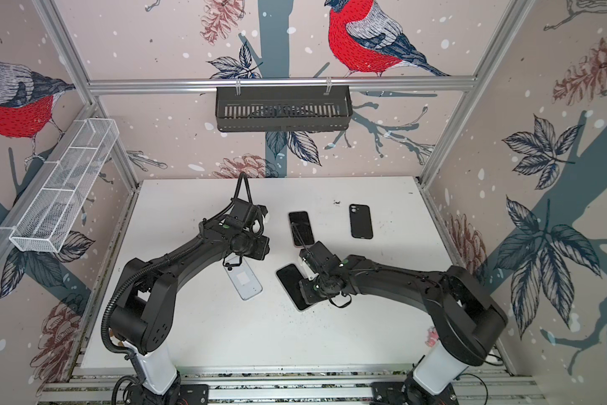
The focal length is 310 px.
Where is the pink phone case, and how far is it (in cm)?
(302, 234), 107.8 cm
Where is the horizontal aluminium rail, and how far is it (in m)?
(311, 83), 0.986 m
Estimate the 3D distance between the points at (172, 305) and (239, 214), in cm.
29.0
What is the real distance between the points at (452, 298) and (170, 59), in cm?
93.1
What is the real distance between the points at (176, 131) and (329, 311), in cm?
80.1
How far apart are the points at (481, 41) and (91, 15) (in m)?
1.08
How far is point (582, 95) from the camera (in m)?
0.62
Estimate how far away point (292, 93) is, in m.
0.95
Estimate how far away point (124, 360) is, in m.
0.52
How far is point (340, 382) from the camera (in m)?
0.79
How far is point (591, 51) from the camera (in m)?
0.61
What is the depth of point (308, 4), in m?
0.81
